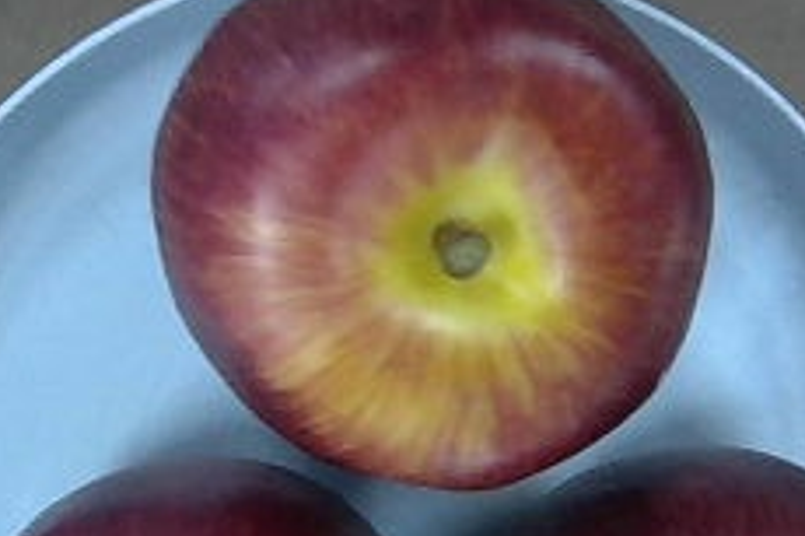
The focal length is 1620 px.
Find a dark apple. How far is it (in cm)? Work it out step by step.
Pixel: (435, 176)
Edge pixels: (234, 12), (630, 408)
Size in pixels = sqrt((630 - 234)^2 + (408 - 12)^2) = 560 px
Actual size ≈ 7.6 cm
Distance from the camera = focal length * actual size / size in pixels = 1620 * 7.6 / 560 = 22.0 cm
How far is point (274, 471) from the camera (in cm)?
26.0
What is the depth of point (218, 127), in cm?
21.2
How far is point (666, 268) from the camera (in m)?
0.214
